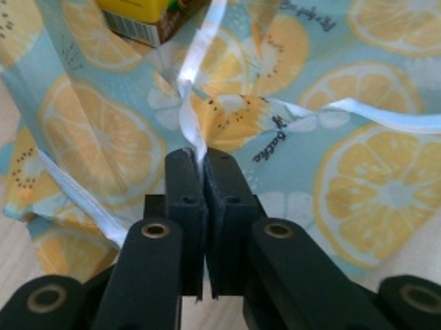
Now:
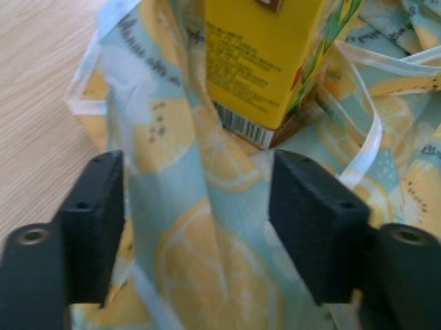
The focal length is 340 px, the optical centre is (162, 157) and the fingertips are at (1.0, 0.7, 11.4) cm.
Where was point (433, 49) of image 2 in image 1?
out of view
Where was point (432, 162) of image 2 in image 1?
[286, 14]
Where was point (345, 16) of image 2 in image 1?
out of view
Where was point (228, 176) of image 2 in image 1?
[112, 60]
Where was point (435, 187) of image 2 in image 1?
[290, 29]
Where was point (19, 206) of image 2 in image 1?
out of view
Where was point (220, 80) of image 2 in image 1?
out of view
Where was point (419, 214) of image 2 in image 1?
[277, 55]
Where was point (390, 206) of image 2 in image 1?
[244, 54]
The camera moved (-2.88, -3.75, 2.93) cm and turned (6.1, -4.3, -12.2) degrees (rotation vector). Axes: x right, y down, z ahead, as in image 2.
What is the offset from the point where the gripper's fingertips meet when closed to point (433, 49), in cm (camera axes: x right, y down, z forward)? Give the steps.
In image 1: out of view, so can't triangulate
Depth by eye ≈ 16.5 cm
Right of the camera ≈ 13.4 cm
Down from the camera ≈ -5.3 cm
Offset = (right, down, depth) - fingertips = (13.4, -5.3, 16.5) - (1.0, 0.7, 11.4) = (12.4, -6.0, 5.1) cm
Is that point where the fingertips would close? no
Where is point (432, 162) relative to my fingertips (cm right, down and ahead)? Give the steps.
In image 1: (286, 14)
Lens distortion: small
Without the rotation = (286, 14) rotated by (-6.1, 4.3, 12.2) degrees = (335, 82)
Parallax in x = 335 - 432 = -97 px
Pixels from centre = 335 - 162 = 173 px
Depth = (focal length × move right - pixels from centre × move ahead) / parallax = (340 × (-2.88) - 173 × 2.93) / (-97) = (-979.2 - 506.89) / (-97) = -1486.09 / (-97) = 15.3 cm
Right of the camera ≈ 12.3 cm
Down from the camera ≈ 0.2 cm
Offset = (right, down, depth) - fingertips = (12.3, 0.2, 15.3) - (1.0, 0.7, 11.4) = (11.3, -0.5, 3.9) cm
Is that point where the fingertips would close? no
